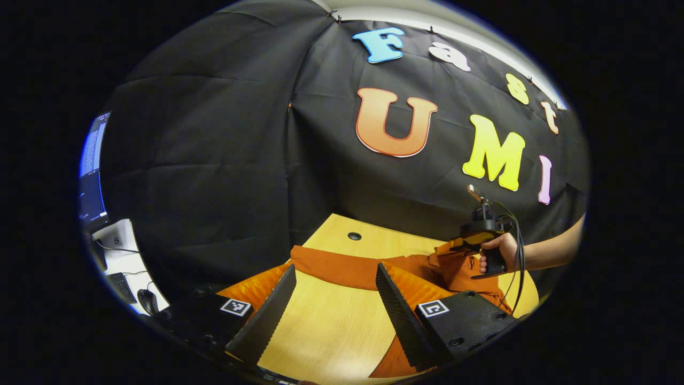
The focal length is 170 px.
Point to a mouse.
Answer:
(147, 300)

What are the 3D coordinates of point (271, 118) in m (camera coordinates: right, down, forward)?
(-0.263, -0.337, 0.553)

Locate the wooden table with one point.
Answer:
(320, 331)

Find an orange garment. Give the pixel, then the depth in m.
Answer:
(342,269), 0.415 m

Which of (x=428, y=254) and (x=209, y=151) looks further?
(x=428, y=254)

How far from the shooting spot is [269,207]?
659mm

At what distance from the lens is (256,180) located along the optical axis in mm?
591

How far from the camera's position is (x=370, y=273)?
1.353 feet

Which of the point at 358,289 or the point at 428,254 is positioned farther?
the point at 428,254

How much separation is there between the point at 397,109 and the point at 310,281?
0.700 metres

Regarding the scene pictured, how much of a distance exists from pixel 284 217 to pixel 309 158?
12.16 inches

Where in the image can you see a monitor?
(90, 170)

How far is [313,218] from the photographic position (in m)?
0.811

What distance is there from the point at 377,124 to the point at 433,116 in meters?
0.230

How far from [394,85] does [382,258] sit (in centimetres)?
74.1

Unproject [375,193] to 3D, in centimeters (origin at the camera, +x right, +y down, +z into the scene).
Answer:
(14.3, -1.1, 68.0)

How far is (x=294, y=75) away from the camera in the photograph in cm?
53.4

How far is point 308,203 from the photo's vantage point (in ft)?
2.564

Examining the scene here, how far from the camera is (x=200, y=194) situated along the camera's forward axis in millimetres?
448

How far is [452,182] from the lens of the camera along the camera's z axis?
0.567 m
